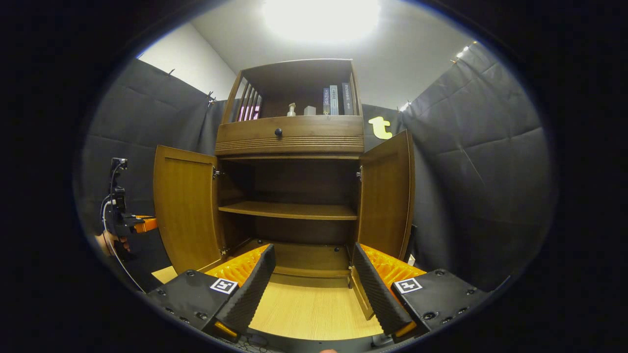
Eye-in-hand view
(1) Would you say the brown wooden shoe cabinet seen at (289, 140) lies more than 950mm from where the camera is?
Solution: nope
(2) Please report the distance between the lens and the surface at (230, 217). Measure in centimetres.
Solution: 61.3cm.
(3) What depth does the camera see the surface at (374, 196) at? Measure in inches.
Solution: Maybe 14.5in.
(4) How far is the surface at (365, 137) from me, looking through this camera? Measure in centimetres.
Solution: Somewhere near 124.5cm.
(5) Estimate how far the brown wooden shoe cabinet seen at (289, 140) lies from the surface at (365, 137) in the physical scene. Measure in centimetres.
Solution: I'd say 93.9cm.
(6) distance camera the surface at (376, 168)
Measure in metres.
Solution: It's roughly 0.358m from the lens.
